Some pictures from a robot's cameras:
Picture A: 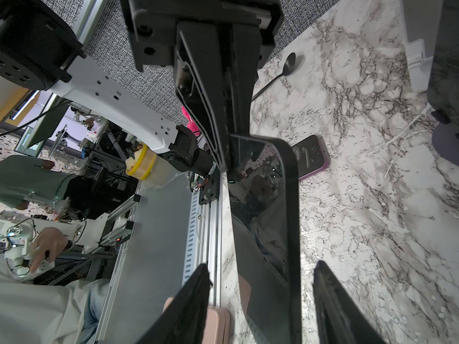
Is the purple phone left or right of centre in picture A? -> right
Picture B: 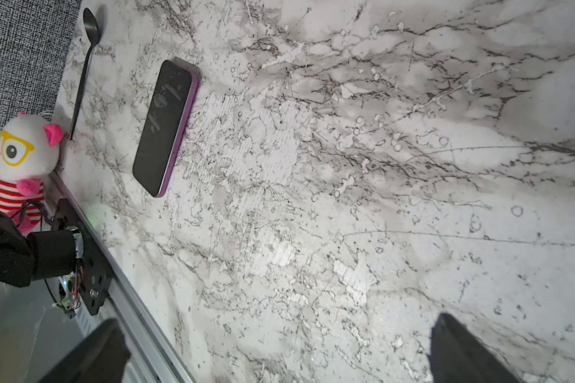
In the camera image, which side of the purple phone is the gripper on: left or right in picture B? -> right
